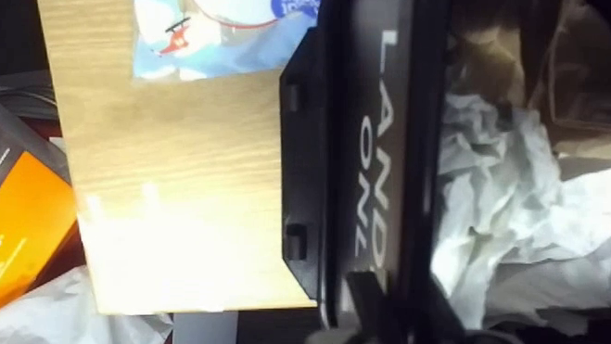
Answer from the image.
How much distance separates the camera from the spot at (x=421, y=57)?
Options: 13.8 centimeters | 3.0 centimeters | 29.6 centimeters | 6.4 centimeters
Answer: 13.8 centimeters
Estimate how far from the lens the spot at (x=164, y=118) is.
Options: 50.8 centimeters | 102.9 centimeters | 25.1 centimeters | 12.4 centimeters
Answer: 50.8 centimeters
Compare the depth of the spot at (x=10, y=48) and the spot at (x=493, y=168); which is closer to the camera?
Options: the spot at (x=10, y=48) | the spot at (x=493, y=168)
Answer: the spot at (x=493, y=168)
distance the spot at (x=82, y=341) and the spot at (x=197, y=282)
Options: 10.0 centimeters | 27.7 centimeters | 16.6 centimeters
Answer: 16.6 centimeters
